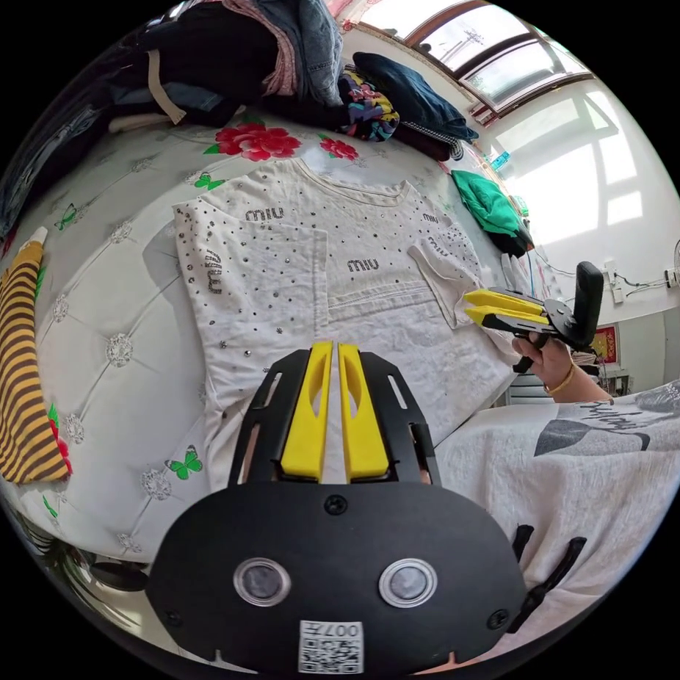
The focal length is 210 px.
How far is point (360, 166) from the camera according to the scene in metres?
0.369

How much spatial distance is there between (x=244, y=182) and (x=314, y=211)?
0.408ft

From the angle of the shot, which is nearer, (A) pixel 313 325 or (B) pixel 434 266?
(A) pixel 313 325

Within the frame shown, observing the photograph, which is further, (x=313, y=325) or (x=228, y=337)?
(x=313, y=325)

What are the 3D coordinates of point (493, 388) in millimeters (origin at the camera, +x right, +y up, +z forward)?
(350, -109, 385)

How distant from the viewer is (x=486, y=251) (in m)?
0.555

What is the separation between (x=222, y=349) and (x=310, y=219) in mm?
226

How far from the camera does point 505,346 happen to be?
1.354ft

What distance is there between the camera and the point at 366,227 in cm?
32.4

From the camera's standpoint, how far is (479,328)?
1.344 ft

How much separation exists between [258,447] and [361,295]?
25.6cm

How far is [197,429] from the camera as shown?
180 mm

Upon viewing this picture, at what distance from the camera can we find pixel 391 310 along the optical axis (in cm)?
30.7

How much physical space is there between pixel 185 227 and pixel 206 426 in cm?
23.1

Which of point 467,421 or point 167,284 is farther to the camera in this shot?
point 467,421

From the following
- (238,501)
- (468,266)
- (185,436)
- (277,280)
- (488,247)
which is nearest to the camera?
(238,501)

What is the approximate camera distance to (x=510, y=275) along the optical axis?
1.902 feet

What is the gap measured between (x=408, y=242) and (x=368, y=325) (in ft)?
0.685

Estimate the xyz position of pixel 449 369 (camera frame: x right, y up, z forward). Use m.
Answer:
(0.196, -0.051, 0.336)

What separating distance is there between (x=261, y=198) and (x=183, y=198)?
4.68 inches

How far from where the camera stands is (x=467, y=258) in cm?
44.4

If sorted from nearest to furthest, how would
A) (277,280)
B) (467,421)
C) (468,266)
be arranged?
(277,280)
(467,421)
(468,266)

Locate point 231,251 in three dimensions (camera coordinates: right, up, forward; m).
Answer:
(-0.136, 0.112, 0.225)
